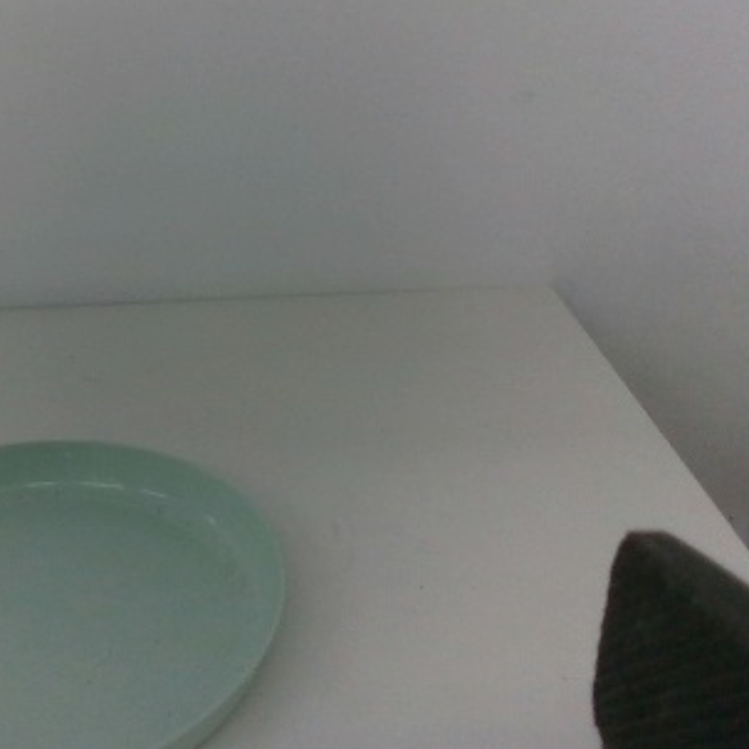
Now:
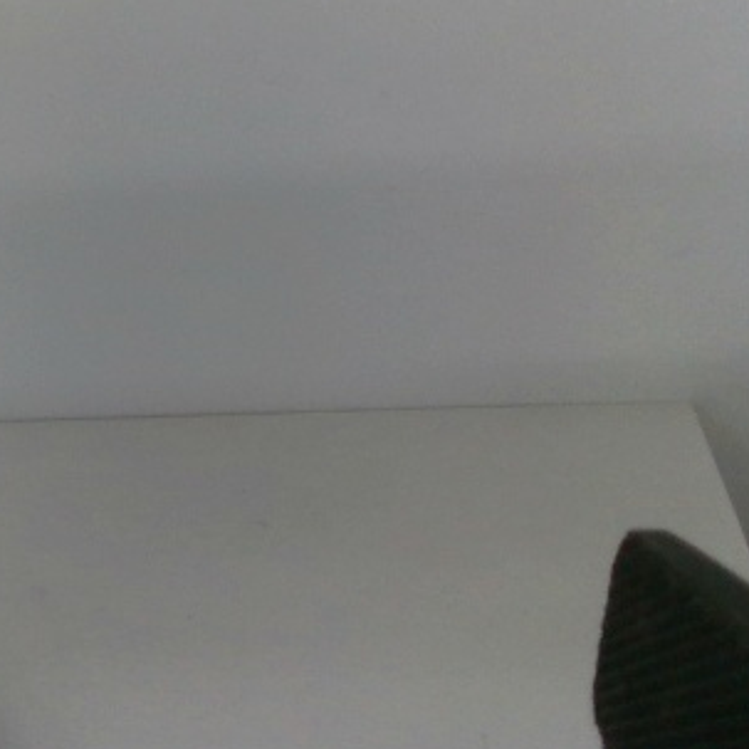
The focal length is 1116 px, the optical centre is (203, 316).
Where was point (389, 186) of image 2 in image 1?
[235, 10]
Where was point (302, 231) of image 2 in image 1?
[146, 65]
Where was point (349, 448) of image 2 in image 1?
[201, 325]
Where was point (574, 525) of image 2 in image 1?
[443, 369]
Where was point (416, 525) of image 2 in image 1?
[273, 374]
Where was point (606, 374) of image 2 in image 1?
[468, 247]
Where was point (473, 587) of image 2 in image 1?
[335, 415]
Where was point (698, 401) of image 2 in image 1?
[563, 281]
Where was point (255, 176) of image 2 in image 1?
out of view
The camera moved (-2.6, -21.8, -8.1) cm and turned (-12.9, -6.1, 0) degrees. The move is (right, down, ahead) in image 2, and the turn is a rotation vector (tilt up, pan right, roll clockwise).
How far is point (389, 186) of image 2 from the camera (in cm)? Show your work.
Same point in image 1: (235, 10)
Lens distortion: small
Without the rotation = (235, 10) rotated by (12.9, 6.1, 0) degrees = (364, -288)
Shift in y = -288 - 186 = -474 px
Pixels from centre = -288 - 316 = -604 px
Depth = (focal length * move down - pixels from centre * move ahead) / shift = (1116 * (-21.8) - (-604) * (-8.1)) / (-474) = (-24328.8 - 4892.4) / (-474) = -29221.2 / (-474) = 61.6 cm
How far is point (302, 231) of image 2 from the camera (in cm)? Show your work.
Same point in image 1: (146, 65)
Lens distortion: small
Without the rotation = (146, 65) rotated by (12.9, 6.1, 0) degrees = (266, -218)
Shift in y = -218 - 231 = -449 px
Pixels from centre = -218 - 316 = -534 px
Depth = (focal length * move down - pixels from centre * move ahead) / shift = (1116 * (-21.8) - (-534) * (-8.1)) / (-449) = (-24328.8 - 4325.4) / (-449) = -28654.2 / (-449) = 63.8 cm
